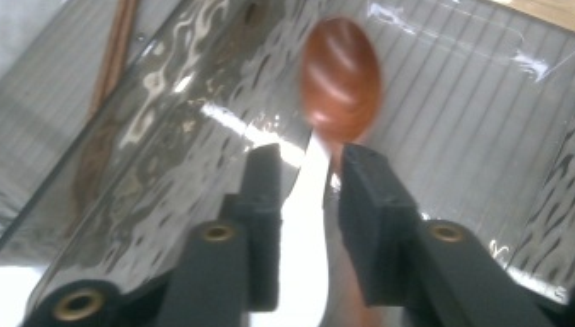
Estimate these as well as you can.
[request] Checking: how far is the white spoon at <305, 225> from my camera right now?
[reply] Looks like 7.1 inches.
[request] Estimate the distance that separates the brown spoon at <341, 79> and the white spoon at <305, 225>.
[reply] Estimated: 3.0 inches.
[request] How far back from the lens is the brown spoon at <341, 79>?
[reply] Somewhere near 7.4 inches.
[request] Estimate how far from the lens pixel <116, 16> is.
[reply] Pixel <116, 16> sits about 9.7 inches away.
